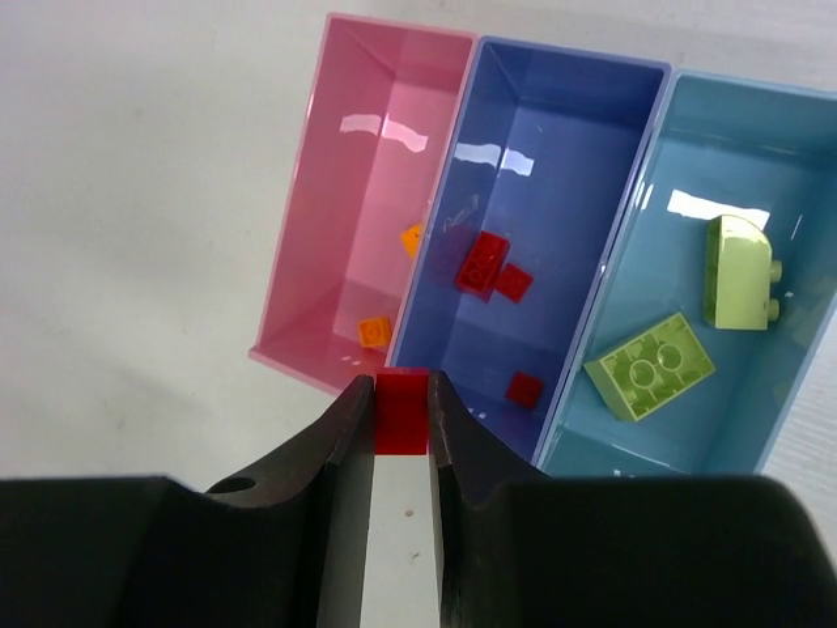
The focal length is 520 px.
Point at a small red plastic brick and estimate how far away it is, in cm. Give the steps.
Pixel: (513, 284)
Edges: (499, 274), (526, 291)
Size in the image = sqrt((526 - 499)^2 + (291 - 274)^2) = 32 px
Physical size: about 1.6 cm
Distance from the camera = focal length * physical size / size in the image = 520 * 1.6 / 32 = 26.0 cm
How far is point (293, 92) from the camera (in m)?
0.323
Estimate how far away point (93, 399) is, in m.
0.418
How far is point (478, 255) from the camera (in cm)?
27.4
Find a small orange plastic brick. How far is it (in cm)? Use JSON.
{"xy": [373, 330], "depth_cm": 30.4}
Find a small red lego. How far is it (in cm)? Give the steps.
Pixel: (484, 262)
Edges: (471, 292), (494, 234)
Size in the image = sqrt((494 - 471)^2 + (292 - 234)^2) = 62 px
Physical size: about 3.3 cm
Distance from the camera = focal length * physical size / size in the image = 520 * 3.3 / 62 = 27.7 cm
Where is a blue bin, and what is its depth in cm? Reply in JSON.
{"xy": [556, 121], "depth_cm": 26.2}
